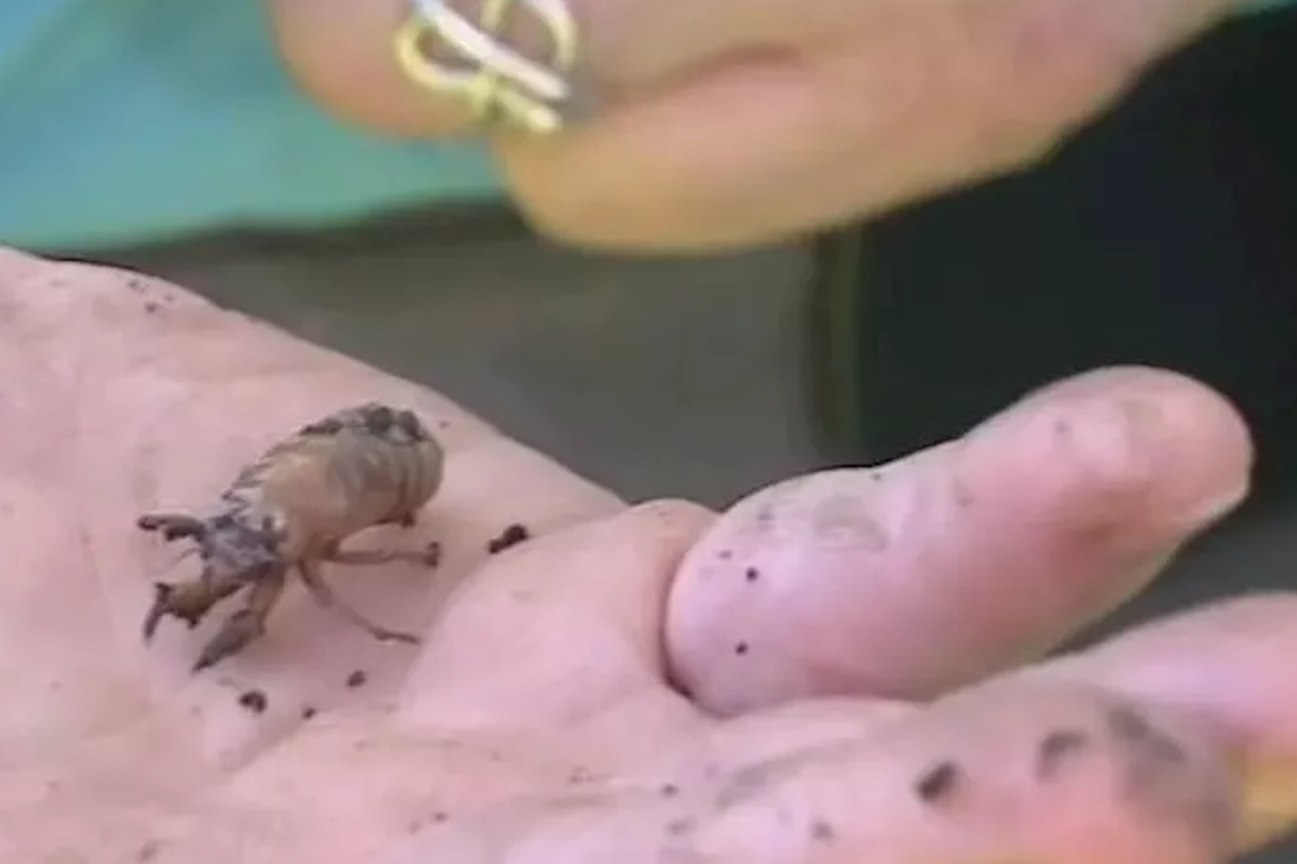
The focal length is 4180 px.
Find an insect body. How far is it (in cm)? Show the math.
Pixel: (303, 522)
Opposite edges: (140, 632), (432, 435)
Apparent size = sqrt((432 - 140)^2 + (632 - 435)^2) = 352 px
Actual size ≈ 2.8 cm
Distance from the camera = focal length * actual size / apparent size = 4180 * 2.8 / 352 = 33.2 cm
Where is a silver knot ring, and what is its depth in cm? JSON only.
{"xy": [481, 21], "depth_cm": 33.9}
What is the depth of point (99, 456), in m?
0.331
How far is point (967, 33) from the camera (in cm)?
34.7
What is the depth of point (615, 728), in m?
0.298
